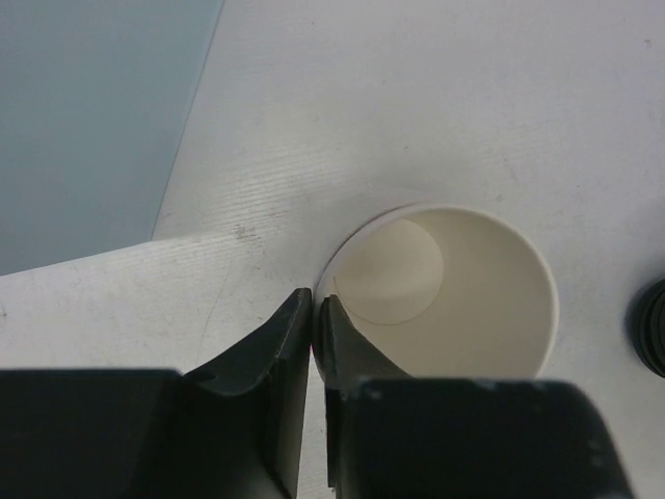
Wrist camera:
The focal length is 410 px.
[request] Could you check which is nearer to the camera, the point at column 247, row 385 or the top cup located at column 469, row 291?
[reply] the point at column 247, row 385
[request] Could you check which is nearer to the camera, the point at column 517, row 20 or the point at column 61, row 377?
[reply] the point at column 61, row 377
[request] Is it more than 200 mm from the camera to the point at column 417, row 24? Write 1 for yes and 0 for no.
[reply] 1
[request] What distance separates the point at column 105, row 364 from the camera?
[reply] around 321 mm
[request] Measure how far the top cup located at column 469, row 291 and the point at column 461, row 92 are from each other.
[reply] around 198 mm
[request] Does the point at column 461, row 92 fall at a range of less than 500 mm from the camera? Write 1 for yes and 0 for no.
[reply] 1
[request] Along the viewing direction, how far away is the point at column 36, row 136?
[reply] around 298 mm
